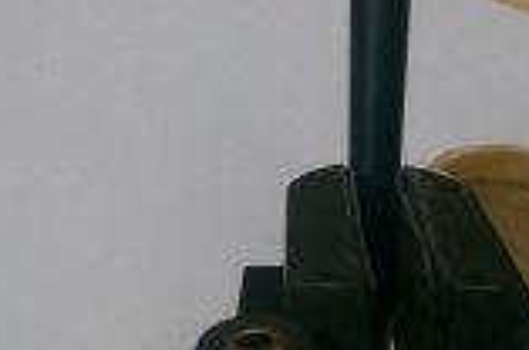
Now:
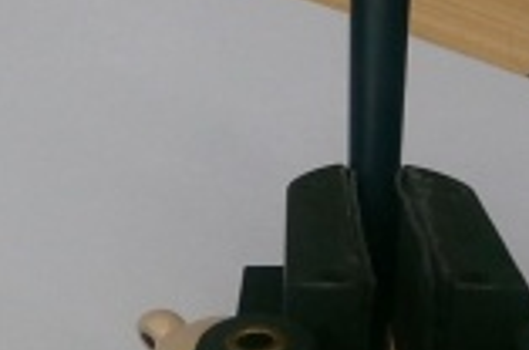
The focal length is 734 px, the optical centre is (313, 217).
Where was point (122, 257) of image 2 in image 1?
[267, 177]
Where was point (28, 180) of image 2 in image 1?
[187, 111]
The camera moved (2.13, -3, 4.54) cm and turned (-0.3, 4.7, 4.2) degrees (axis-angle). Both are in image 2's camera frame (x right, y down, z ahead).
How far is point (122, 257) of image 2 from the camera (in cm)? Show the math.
In image 1: (267, 177)
Lens distortion: small
Without the rotation = (267, 177) rotated by (0.3, -4.7, -4.2) degrees = (203, 179)
Disparity in x = 203 - 122 = 81 px
Pixels from centre = 203 - 313 = -110 px
Depth = (focal length · move right - pixels from centre · move ahead) / disparity = (734 · 2.13 - (-110) · 4.54) / 81 = (1563.42 - (-499.4)) / 81 = 2062.82 / 81 = 25.5 cm
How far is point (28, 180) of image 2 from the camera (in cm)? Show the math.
In image 1: (187, 111)
Lens distortion: small
Without the rotation = (187, 111) rotated by (0.3, -4.7, -4.2) degrees = (116, 117)
Disparity in x = 116 - 28 = 88 px
Pixels from centre = 116 - 313 = -197 px
Depth = (focal length · move right - pixels from centre · move ahead) / disparity = (734 · 2.13 - (-197) · 4.54) / 88 = (1563.42 - (-894.38)) / 88 = 2457.8 / 88 = 27.9 cm
